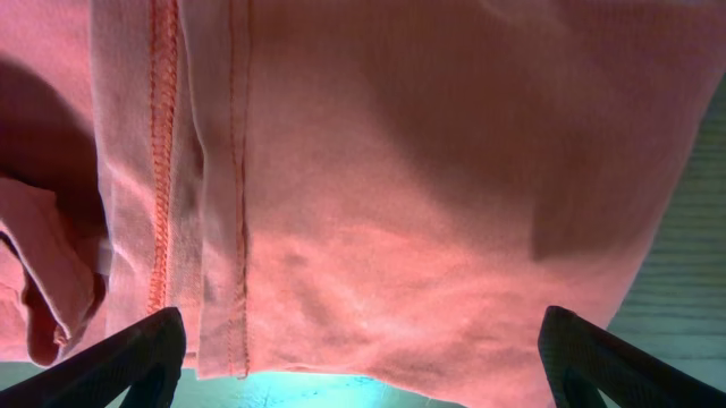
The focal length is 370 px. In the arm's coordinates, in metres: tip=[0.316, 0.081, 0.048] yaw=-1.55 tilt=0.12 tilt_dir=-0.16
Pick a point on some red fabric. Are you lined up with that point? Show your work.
Red fabric: at (389, 168)
Going straight down, the gripper lands at: (357, 261)
Error right in the image: about 0.011 m
Error up in the image: about 0.036 m
Image right, in the arm's axes = (cos(yaw), sin(yaw)) = (cos(-1.55), sin(-1.55)) = (0.021, -1.000)
Image up, in the arm's axes = (-sin(yaw), cos(yaw)) = (1.000, 0.021)
Move = error right * image right + error up * image up = 0.011 * (0.021, -1.000) + 0.036 * (1.000, 0.021) = (0.036, -0.010) m
Target = tip + move = (0.316, 0.081) + (0.036, -0.010) = (0.352, 0.071) m
Distance to move = sqrt(0.036^2 + (-0.010)^2) = 0.037 m
Lined up (within 0.02 m)? 0.037 >= 0.02, so no
